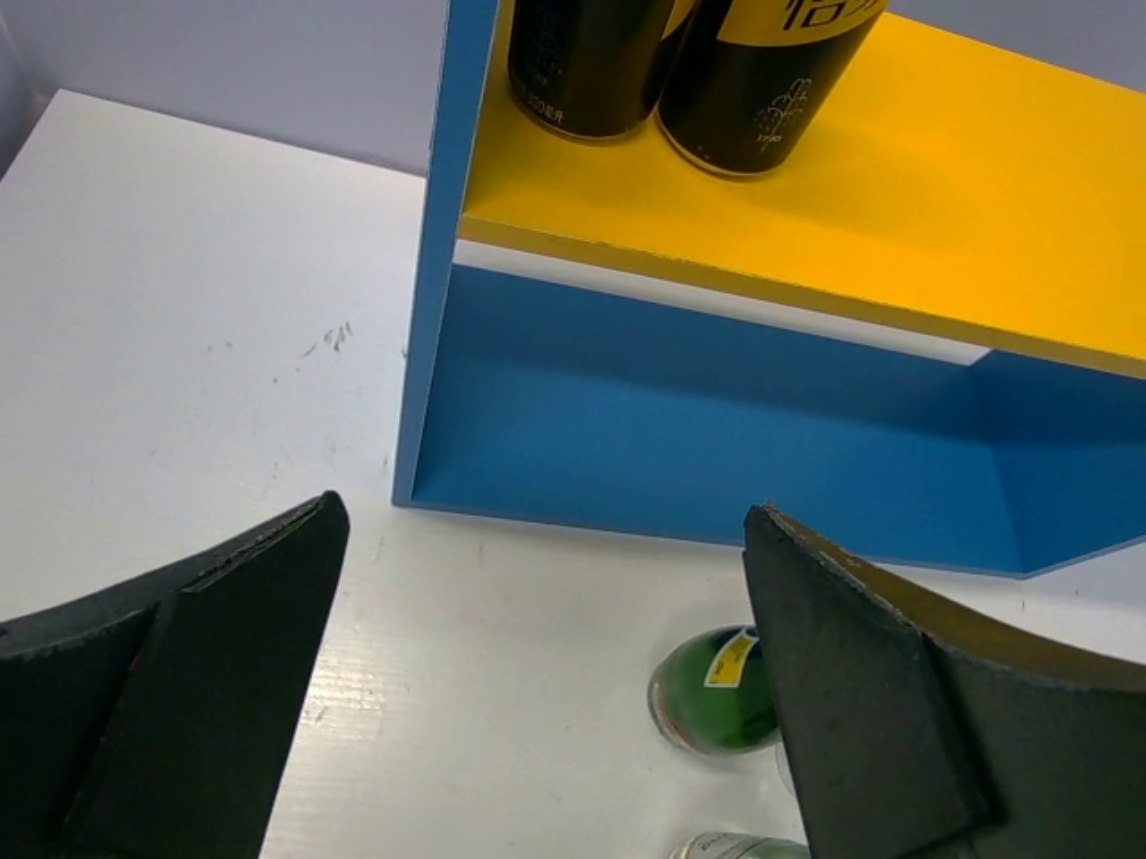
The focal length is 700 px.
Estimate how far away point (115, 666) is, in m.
0.076
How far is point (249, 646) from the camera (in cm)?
10.7
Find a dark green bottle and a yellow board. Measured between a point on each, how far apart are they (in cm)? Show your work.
Dark green bottle: at (709, 693), depth ~ 36.5 cm
Yellow board: at (960, 195), depth ~ 30.4 cm
Offset across the image ~ 25.9 cm
Depth offset = 36.5 - 30.4 = 6.1 cm
Distance = sqrt(offset across the image**2 + depth offset**2) = sqrt(25.9**2 + 6.1**2) = 26.6 cm
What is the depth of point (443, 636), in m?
0.430
